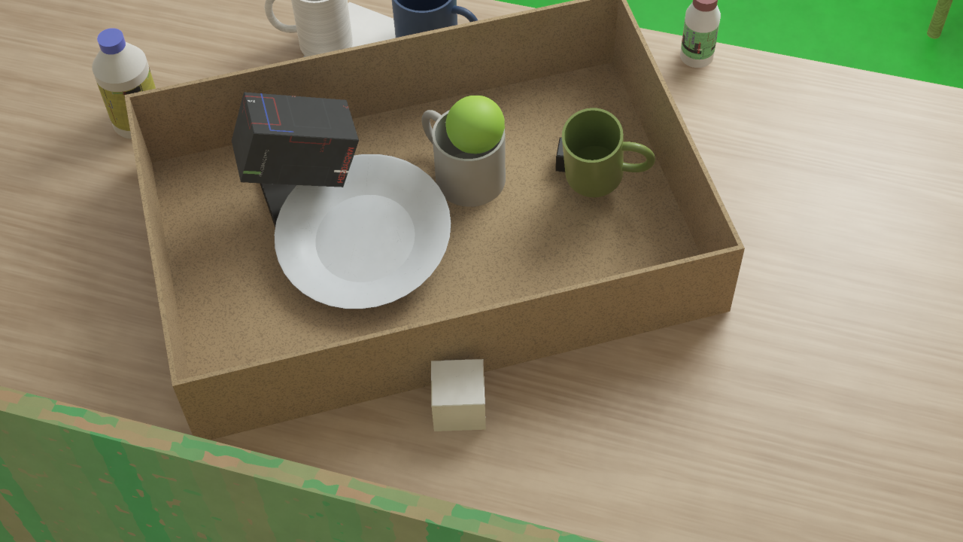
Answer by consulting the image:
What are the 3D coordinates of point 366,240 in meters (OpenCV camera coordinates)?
(-0.133, -0.035, 1.564)

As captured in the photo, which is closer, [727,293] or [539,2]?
[727,293]

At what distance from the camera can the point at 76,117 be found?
1.71 m

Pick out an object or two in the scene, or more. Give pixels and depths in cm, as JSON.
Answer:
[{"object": "plate", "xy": [364, 234], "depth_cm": 156.8}, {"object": "block", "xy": [458, 394], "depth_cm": 140.2}]

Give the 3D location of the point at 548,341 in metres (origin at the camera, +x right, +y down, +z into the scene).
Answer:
(0.072, 0.076, 1.465)

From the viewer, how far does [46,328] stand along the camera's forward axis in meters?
1.52

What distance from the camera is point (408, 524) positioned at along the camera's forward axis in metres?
1.02

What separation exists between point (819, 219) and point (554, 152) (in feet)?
1.06

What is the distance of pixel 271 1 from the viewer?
170.6 cm

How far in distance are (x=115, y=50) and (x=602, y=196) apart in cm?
59.3

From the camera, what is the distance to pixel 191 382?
1.34 meters

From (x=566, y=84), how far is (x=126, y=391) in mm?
658

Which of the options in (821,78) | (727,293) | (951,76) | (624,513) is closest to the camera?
(624,513)

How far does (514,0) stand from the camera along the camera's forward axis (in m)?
2.94

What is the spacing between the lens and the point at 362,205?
1.59 metres

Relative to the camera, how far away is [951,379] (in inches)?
57.62

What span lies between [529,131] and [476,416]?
417 mm

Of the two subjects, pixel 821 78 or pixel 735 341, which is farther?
pixel 821 78
